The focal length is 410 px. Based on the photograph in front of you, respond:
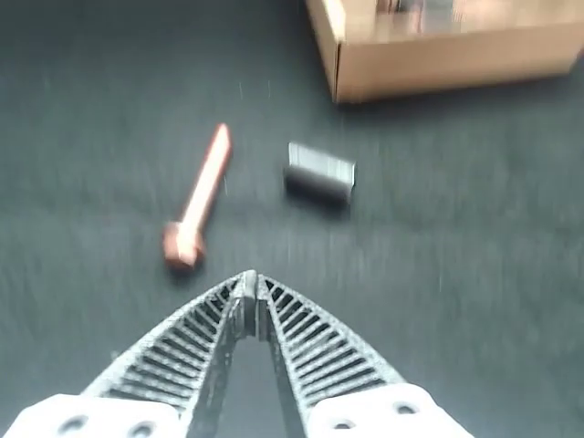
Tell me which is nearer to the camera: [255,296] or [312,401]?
[312,401]

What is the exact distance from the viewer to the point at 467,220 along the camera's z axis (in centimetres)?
20.5

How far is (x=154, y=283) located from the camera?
0.624 feet

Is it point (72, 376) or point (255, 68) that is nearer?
point (72, 376)

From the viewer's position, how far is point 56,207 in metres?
0.207

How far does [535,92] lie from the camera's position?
24.6cm

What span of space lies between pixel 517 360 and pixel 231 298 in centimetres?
13.5

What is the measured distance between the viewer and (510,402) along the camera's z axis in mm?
169

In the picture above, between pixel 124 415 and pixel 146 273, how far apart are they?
127mm

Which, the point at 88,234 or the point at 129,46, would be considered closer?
the point at 88,234

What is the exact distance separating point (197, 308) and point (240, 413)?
0.267ft

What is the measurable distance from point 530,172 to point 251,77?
163 mm

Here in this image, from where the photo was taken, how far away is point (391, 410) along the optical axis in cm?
7.5

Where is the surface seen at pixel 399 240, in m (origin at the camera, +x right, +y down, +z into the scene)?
(0.056, 0.013, 0.200)

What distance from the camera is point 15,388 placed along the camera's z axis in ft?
0.557

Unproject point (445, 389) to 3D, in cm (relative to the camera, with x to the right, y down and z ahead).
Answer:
(6.6, 7.2, 17.1)

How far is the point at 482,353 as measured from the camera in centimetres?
17.7

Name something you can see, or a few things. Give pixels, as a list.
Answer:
- loose black sleeve [319,170]
- loose copper bolt [196,195]
